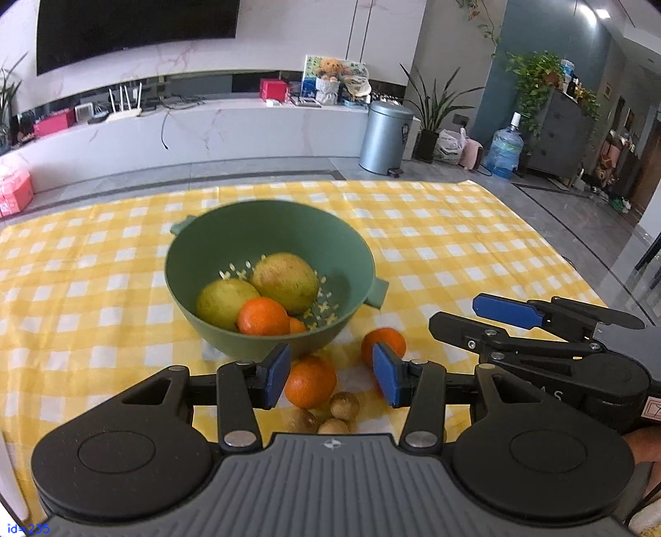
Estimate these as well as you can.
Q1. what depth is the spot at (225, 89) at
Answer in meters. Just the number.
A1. 1.518

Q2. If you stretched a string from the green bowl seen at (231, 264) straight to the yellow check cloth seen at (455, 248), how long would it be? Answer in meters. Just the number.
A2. 0.349

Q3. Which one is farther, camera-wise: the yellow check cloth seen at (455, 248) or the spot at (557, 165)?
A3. spot at (557, 165)

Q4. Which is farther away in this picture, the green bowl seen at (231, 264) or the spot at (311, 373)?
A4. green bowl seen at (231, 264)

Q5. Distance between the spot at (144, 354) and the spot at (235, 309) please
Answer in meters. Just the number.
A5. 0.114

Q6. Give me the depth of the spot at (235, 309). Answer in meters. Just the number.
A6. 0.255

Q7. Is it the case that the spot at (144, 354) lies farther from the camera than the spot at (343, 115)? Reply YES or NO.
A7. NO.

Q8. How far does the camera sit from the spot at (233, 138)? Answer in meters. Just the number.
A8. 1.473

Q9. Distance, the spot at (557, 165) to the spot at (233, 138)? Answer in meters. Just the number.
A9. 3.112

